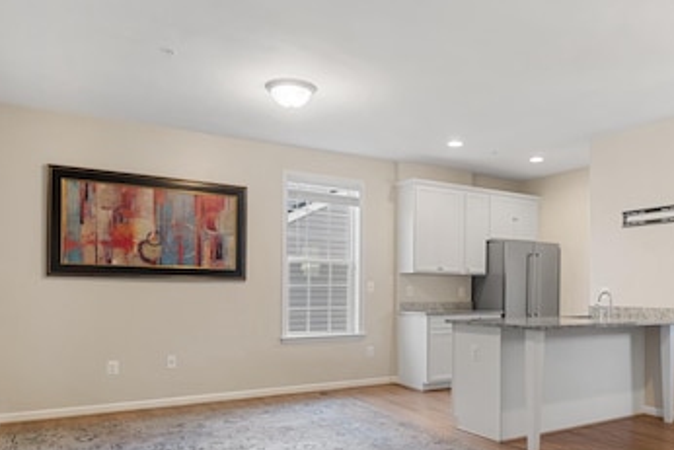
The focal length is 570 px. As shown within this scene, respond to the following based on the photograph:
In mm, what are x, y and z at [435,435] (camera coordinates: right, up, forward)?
(741, -1584, 4089)

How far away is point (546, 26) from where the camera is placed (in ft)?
10.5

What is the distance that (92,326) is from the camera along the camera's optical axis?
5.30m

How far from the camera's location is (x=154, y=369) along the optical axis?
5.46m

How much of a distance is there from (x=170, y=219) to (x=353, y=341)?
7.45ft

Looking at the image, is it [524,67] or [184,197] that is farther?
[184,197]

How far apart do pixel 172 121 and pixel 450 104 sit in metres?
2.51

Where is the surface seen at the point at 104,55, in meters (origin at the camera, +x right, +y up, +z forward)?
(-1.43, 1.05, 4.08)

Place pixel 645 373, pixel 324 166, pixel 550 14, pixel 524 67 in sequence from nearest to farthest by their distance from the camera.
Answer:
1. pixel 550 14
2. pixel 524 67
3. pixel 645 373
4. pixel 324 166

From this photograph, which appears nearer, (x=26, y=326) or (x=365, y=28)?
(x=365, y=28)

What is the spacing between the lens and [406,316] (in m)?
6.40

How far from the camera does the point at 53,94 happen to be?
193 inches

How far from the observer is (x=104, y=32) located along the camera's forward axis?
373 cm

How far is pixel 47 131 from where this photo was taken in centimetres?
532

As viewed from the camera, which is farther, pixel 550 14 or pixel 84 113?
pixel 84 113

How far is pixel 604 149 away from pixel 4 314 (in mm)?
5370

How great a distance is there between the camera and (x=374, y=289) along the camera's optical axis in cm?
649

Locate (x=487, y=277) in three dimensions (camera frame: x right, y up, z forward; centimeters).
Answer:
(188, -65, 681)

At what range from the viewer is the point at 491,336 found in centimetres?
397

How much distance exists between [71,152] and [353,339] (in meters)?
3.18

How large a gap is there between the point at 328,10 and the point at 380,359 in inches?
166

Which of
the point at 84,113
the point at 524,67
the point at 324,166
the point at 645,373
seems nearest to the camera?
the point at 524,67

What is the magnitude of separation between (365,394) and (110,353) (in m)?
2.38
